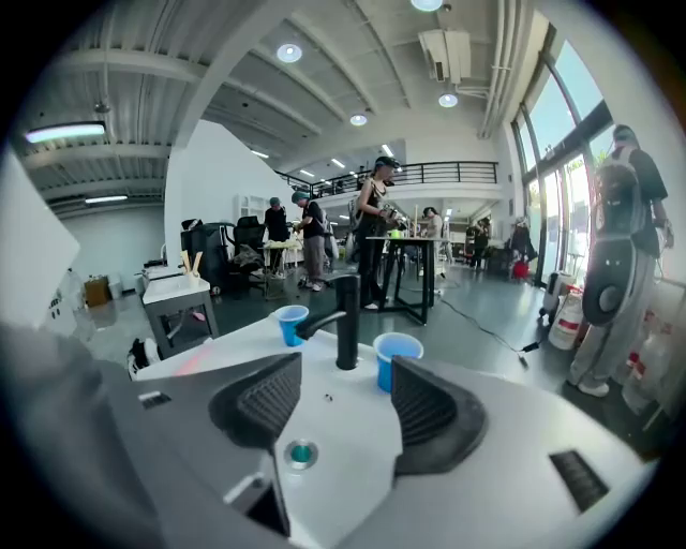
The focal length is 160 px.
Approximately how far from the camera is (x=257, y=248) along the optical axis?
6.947ft

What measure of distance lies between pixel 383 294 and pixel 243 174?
13.237ft

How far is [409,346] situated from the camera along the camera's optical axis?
0.791 feet

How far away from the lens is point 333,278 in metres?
0.249

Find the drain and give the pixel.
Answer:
[300, 454]

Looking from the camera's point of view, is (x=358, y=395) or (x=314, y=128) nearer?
(x=358, y=395)

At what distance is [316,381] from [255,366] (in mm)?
228

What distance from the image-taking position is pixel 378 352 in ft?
0.727

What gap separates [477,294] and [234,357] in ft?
9.236

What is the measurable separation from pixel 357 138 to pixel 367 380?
6.742 m

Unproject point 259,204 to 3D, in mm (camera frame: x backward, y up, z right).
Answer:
(-3543, 1723, -2133)

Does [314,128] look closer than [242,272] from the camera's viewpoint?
No

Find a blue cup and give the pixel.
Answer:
(384,371)

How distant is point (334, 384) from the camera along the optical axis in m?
0.246

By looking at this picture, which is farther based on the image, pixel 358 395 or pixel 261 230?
pixel 261 230

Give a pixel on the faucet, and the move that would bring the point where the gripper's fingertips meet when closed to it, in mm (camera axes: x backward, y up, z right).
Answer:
(344, 320), offset (-154, -24, 5)

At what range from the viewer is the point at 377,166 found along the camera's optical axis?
1433 mm

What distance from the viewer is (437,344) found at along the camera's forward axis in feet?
3.417

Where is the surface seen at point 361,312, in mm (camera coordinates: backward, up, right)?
(-1606, -397, 161)

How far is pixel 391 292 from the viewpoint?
7.101 feet
